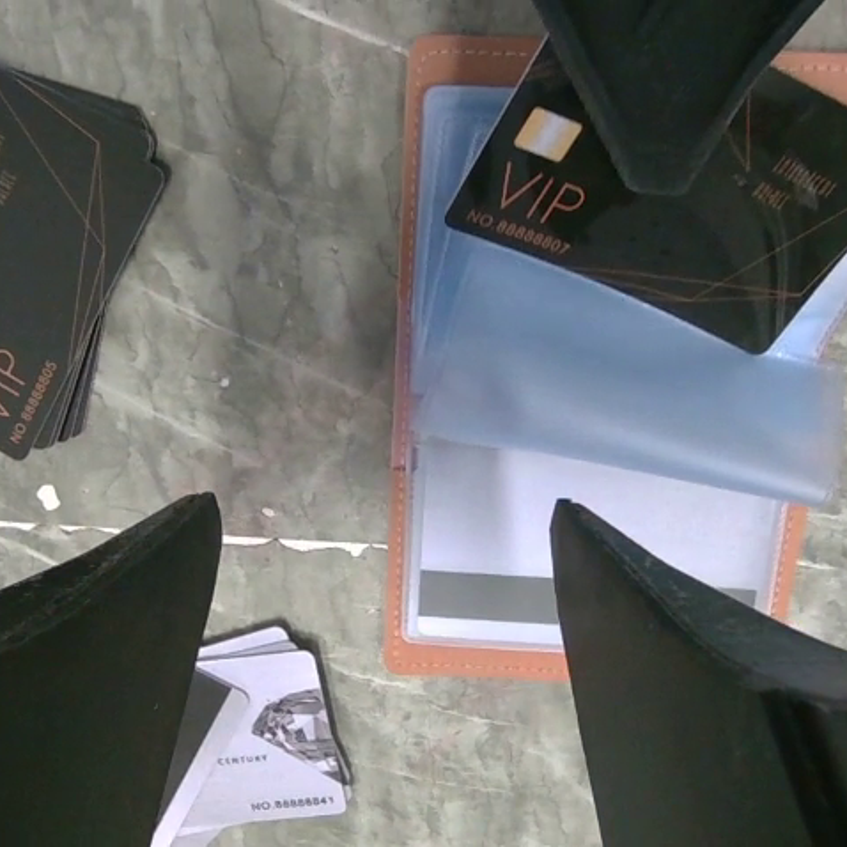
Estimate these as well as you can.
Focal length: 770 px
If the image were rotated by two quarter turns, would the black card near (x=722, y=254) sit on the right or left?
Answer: left
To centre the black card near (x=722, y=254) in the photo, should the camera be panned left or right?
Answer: right
